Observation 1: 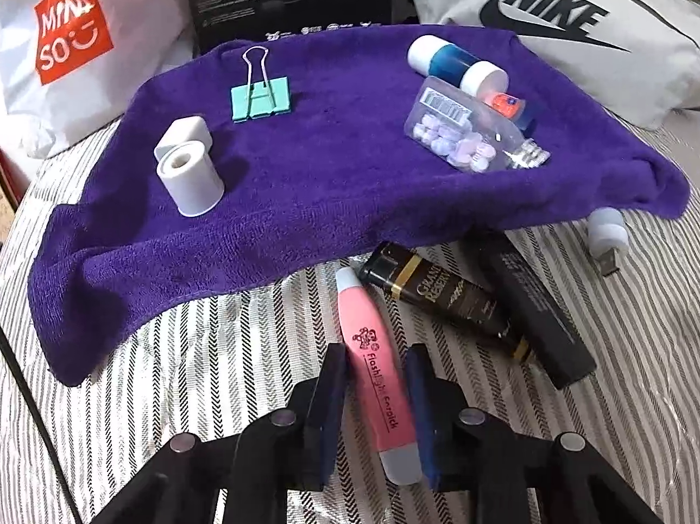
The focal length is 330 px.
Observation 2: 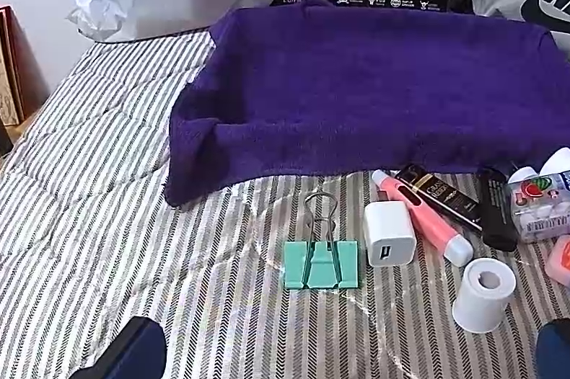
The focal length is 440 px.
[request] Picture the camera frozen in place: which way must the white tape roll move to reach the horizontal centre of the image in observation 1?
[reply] right
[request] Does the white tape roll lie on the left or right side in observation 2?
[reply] right
